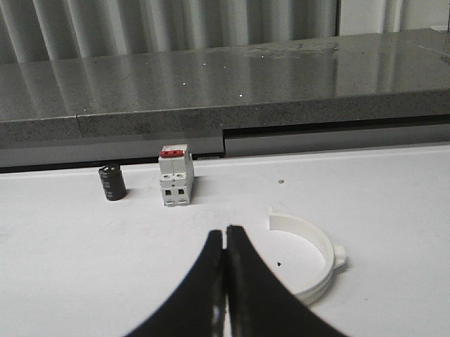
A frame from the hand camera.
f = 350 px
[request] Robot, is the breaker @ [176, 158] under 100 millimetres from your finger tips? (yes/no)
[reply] No
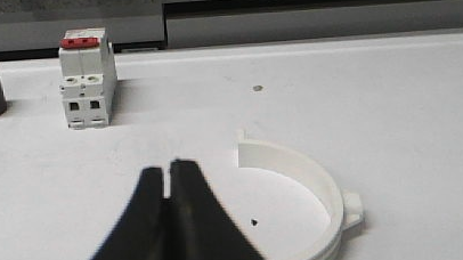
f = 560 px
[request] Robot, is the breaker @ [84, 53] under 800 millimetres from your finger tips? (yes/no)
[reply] Yes
